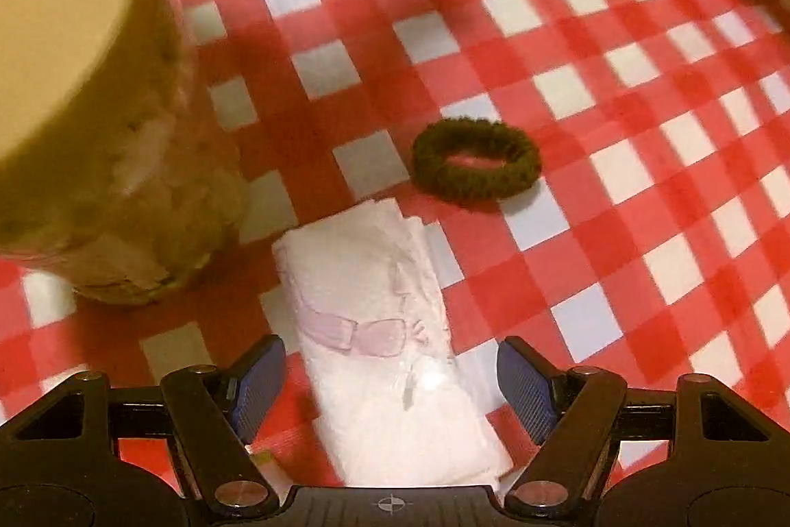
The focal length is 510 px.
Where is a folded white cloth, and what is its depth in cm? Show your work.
Location: (392, 360)
Opposite edges: (312, 388), (450, 335)
Span in the image = √((450 − 312)² + (388 − 335)²) = 148 px
Actual span ≈ 5.2 cm
Depth = focal length × actual span / span in the image = 510 × 5.2 / 148 = 17.9 cm
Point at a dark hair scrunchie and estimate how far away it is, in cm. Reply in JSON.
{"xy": [476, 159], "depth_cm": 22.4}
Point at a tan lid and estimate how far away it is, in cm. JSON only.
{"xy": [43, 92], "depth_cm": 7.7}
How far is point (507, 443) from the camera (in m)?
0.185
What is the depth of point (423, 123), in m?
0.229
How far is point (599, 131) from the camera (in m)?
0.235
